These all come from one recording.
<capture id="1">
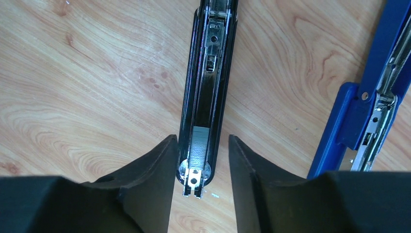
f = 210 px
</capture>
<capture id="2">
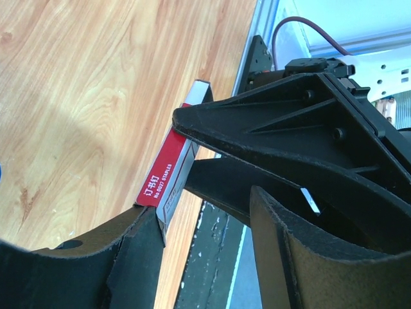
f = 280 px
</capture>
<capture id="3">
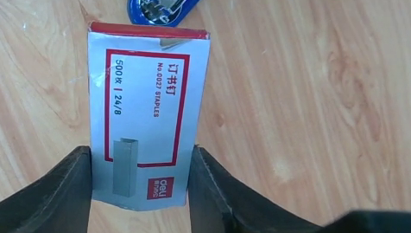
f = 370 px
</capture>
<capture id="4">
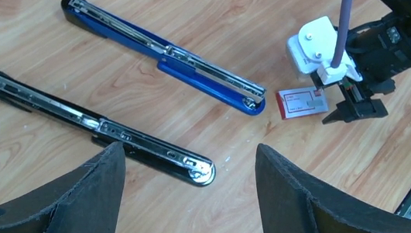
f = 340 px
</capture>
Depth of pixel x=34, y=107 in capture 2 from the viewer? About 20 cm.
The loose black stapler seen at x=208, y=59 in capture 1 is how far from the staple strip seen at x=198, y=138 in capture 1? About 6 cm.
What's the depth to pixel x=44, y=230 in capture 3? About 7 cm.
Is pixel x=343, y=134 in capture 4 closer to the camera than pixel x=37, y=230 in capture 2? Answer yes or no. No.
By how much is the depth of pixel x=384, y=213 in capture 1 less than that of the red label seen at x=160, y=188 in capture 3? 11 cm.
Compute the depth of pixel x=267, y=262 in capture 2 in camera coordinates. About 10 cm.
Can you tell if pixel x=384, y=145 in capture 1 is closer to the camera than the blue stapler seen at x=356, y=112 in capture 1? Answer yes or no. No.
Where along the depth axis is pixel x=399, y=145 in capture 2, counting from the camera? About 12 cm.
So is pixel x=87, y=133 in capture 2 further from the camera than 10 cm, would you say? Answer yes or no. Yes.
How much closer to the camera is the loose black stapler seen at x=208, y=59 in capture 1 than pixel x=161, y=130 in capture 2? 17 cm.
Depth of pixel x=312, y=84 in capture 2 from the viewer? About 15 cm.
